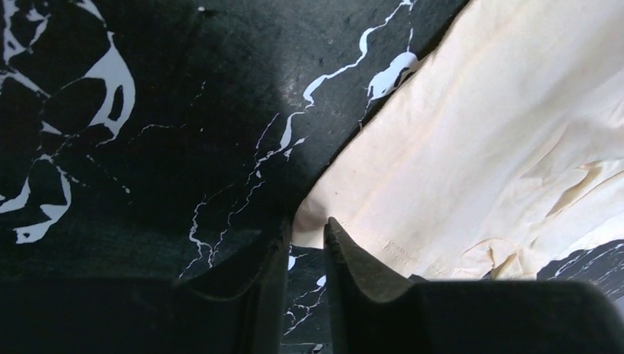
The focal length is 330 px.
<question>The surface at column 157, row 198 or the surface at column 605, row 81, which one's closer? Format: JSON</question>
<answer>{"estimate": "surface at column 157, row 198"}</answer>
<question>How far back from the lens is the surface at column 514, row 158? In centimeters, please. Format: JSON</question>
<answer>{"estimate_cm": 17.2}</answer>
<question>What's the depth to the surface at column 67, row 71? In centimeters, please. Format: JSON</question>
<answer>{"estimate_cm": 8.4}</answer>
